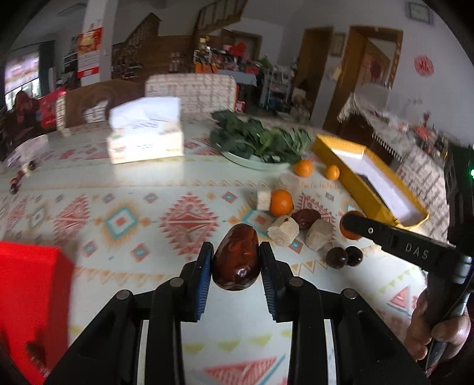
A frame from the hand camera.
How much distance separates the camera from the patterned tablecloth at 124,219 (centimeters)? 20.1 cm
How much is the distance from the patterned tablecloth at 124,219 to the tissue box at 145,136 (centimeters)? 14.8 cm
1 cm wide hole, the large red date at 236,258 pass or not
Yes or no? No
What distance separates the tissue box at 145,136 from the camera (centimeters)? 26.7 cm
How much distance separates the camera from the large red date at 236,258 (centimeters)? 9.6 cm
